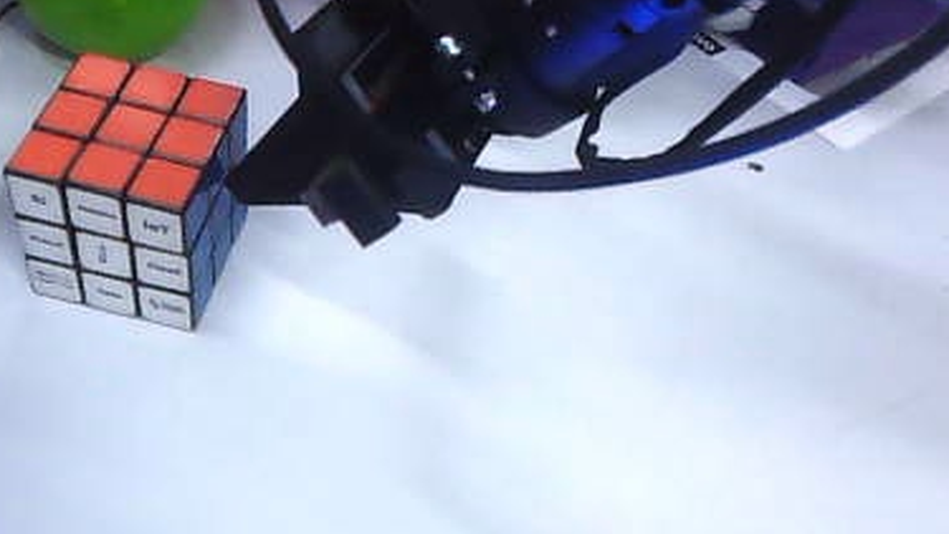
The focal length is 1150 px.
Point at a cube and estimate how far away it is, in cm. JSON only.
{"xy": [127, 216], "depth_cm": 33.7}
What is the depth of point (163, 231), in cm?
33.7
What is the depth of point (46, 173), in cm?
33.5
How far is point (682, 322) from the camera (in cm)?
38.0
